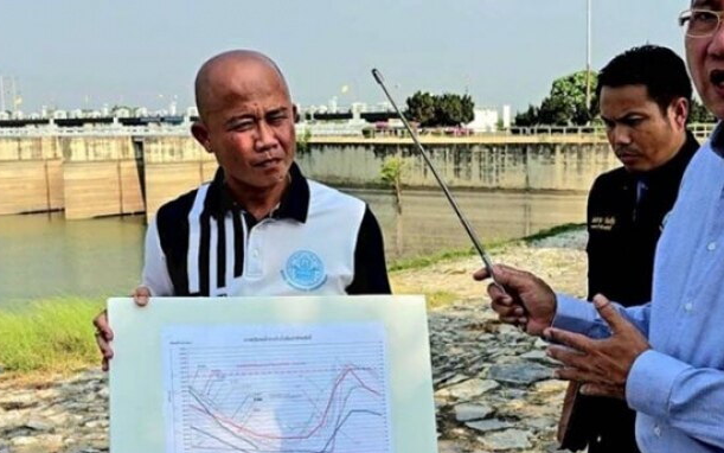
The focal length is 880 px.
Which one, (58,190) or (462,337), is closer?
(462,337)

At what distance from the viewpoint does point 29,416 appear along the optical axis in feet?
19.3

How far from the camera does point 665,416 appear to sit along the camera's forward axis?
1411 mm

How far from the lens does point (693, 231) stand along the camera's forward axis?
5.25 feet

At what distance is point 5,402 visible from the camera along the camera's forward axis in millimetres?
6242

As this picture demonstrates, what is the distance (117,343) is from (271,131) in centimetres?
57

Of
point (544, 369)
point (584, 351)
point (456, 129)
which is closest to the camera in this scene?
point (584, 351)

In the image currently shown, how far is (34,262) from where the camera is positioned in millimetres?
37134

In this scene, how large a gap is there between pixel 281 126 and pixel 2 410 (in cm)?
485

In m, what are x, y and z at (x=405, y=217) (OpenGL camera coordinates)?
(1.76, 0.35, -35.00)

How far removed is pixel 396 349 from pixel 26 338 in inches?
271

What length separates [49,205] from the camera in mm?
54060

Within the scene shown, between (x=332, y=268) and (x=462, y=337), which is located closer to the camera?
(x=332, y=268)

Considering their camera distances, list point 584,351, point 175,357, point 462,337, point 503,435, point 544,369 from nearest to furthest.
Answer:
point 584,351 → point 175,357 → point 503,435 → point 544,369 → point 462,337

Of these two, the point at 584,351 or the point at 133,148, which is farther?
the point at 133,148

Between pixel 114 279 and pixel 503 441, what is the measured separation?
28593mm

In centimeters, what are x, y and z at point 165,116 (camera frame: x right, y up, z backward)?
(-1652, 921, -7567)

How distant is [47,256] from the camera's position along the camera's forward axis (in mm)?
38582

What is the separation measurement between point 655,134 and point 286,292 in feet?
3.78

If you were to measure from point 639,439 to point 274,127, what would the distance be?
1.04 meters

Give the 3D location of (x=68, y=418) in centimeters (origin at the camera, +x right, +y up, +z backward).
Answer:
(-192, -126, -585)

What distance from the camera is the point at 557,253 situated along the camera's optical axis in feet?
44.8

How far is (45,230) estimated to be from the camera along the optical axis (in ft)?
154
